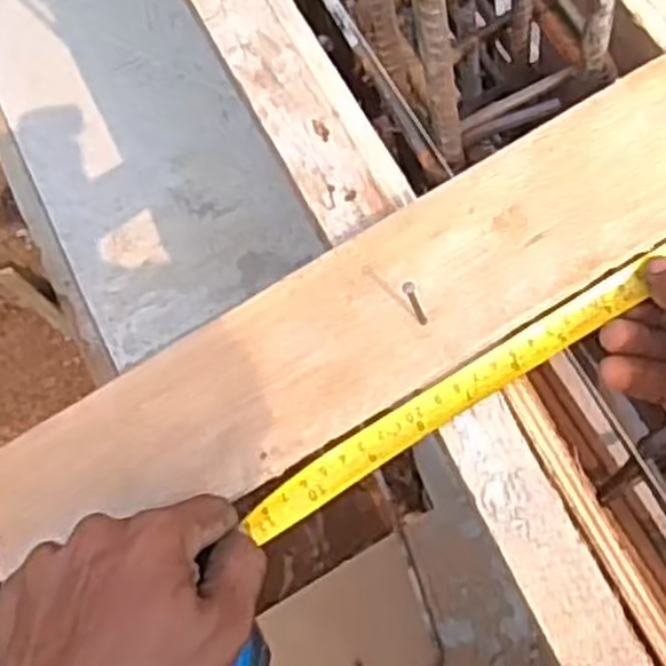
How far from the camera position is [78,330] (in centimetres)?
143.5

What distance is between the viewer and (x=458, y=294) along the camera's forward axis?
41.1 cm

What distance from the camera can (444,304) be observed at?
41.2 centimetres

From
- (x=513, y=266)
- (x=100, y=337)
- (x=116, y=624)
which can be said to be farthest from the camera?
(x=100, y=337)

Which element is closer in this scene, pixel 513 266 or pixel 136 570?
pixel 136 570

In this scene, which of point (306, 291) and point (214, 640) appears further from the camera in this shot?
point (306, 291)

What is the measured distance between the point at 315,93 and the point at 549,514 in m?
0.239

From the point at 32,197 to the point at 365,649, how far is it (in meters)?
0.865

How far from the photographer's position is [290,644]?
52.30 inches

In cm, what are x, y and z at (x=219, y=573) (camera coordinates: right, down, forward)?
(-4.2, 9.0, 36.4)

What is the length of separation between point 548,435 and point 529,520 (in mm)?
37

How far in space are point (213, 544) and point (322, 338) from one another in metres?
0.099

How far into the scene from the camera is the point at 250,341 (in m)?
0.426

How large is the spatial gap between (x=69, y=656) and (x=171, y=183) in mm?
1222

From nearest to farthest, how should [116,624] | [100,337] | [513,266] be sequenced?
1. [116,624]
2. [513,266]
3. [100,337]

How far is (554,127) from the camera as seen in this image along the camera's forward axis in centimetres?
41.8

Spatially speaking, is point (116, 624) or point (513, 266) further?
point (513, 266)

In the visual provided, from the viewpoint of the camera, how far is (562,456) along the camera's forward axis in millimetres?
402

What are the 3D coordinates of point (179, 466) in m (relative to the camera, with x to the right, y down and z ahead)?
(-0.067, 0.058, 0.423)

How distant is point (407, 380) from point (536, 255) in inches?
3.19

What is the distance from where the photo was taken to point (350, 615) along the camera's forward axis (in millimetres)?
1312

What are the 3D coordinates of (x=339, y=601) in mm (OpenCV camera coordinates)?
(13, 367, 1320)

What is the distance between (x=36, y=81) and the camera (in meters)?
1.559
